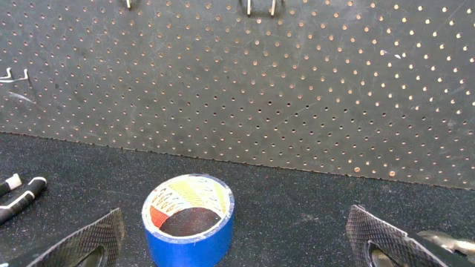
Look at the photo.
Which way is the pegboard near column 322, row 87 from the fingertips, left or right, and how far?
=> right: 10.8 cm
what's the side-to-side gap from the fingers to the tape roll
=> left: 6.1 cm
Along the gripper's pointing direction, how far is the fingertip plane from the pegboard?
=> roughly 23.8 cm
How far ahead, along the approach direction, is the tape roll from the gripper fingers?
=> roughly 14.8 cm
